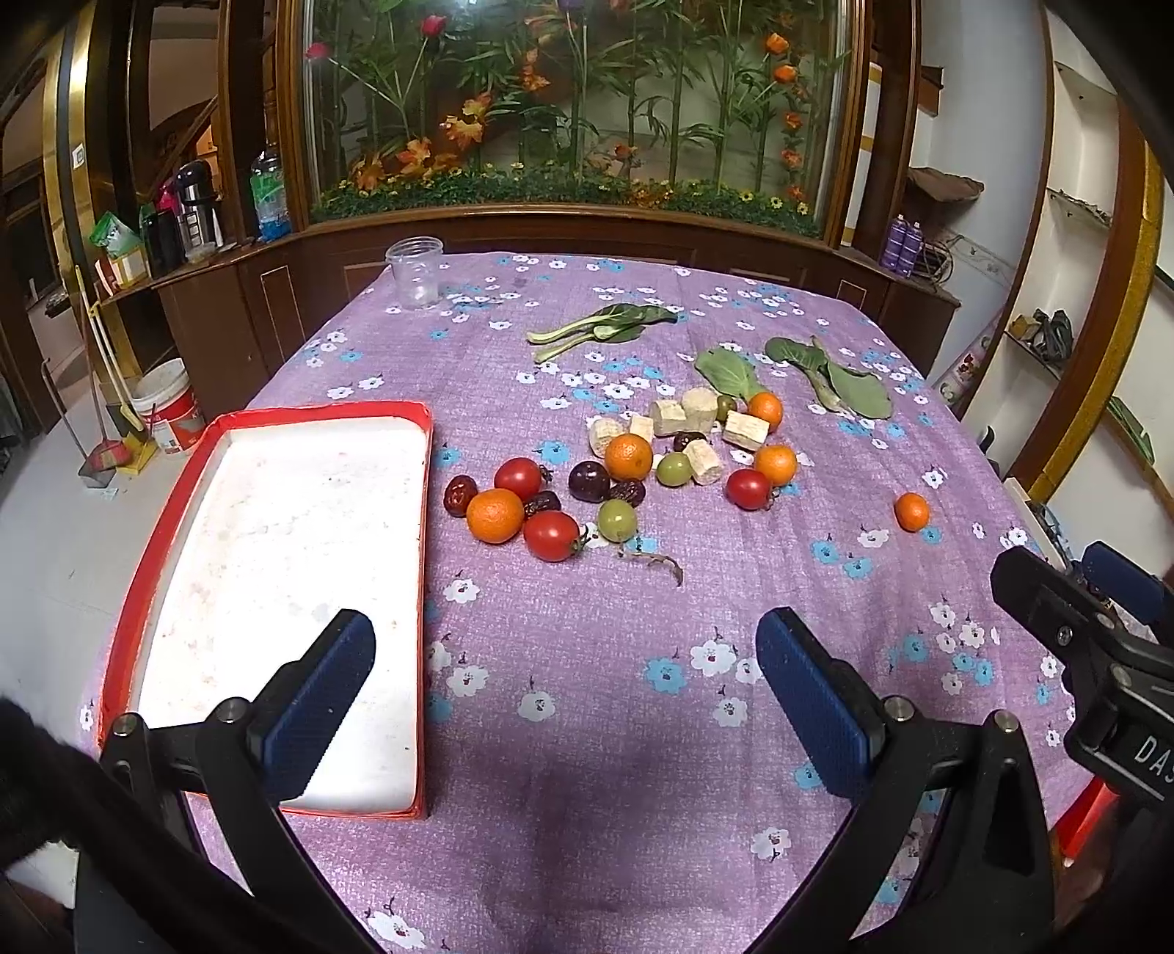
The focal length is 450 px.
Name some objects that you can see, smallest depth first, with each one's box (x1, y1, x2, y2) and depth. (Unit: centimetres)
1. red cherry tomato: [523, 510, 583, 562], 26.9 cm
2. small orange fruit: [466, 488, 525, 545], 27.3 cm
3. small orange fruit: [894, 492, 930, 533], 29.7 cm
4. dark purple grape: [524, 490, 561, 520], 29.9 cm
5. red cherry tomato: [494, 457, 544, 503], 30.2 cm
6. dark purple grape: [609, 480, 646, 508], 30.7 cm
7. dark purple grape: [568, 460, 610, 503], 30.7 cm
8. red cherry tomato: [725, 468, 771, 511], 30.7 cm
9. small orange fruit: [604, 433, 653, 481], 31.5 cm
10. small orange fruit: [754, 445, 798, 487], 32.0 cm
11. cream-colored food cube: [723, 411, 768, 451], 35.2 cm
12. cream-colored food cube: [649, 400, 686, 437], 35.8 cm
13. cream-colored food cube: [681, 387, 718, 434], 36.3 cm
14. small orange fruit: [747, 391, 784, 433], 36.7 cm
15. green leafy vegetable: [694, 348, 767, 401], 43.1 cm
16. clear plastic jar: [385, 236, 443, 307], 50.9 cm
17. purple bottle: [897, 222, 924, 277], 105.4 cm
18. purple bottle: [880, 214, 908, 272], 107.4 cm

